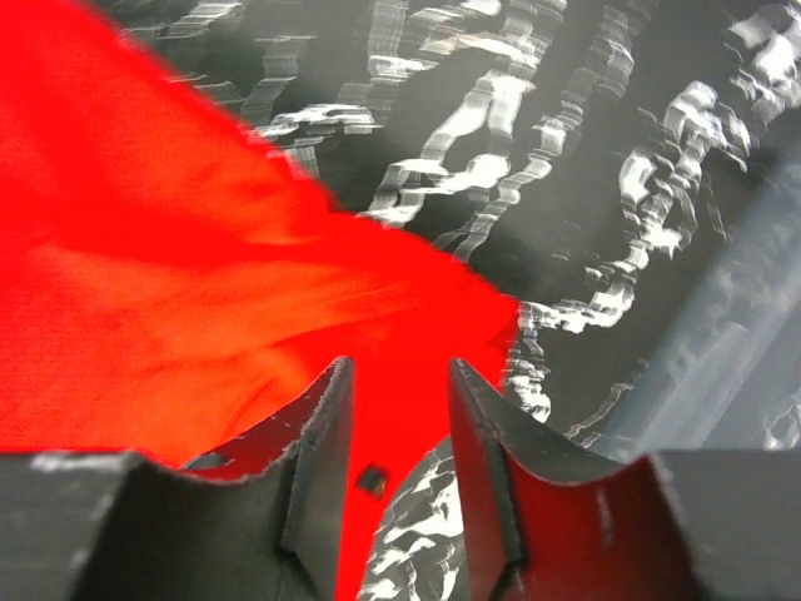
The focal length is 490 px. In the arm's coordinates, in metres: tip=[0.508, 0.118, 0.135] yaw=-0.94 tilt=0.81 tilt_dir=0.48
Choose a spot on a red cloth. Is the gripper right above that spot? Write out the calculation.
Red cloth: at (184, 281)
Spot straight below the gripper: (369, 328)
Error right in the image: about -0.094 m
Error up in the image: about 0.026 m
Image right, in the arm's axes = (cos(yaw), sin(yaw)) = (cos(-0.94), sin(-0.94)) = (0.590, -0.808)
Image up, in the arm's axes = (-sin(yaw), cos(yaw)) = (0.808, 0.590)
Move = error right * image right + error up * image up = -0.094 * (0.590, -0.808) + 0.026 * (0.808, 0.590) = (-0.034, 0.091) m
Target = tip + move = (0.508, 0.118) + (-0.034, 0.091) = (0.474, 0.209) m
Length of the move = sqrt((-0.034)^2 + 0.091^2) = 0.097 m
Lined up (within 0.02 m)? 0.097 >= 0.02, so no
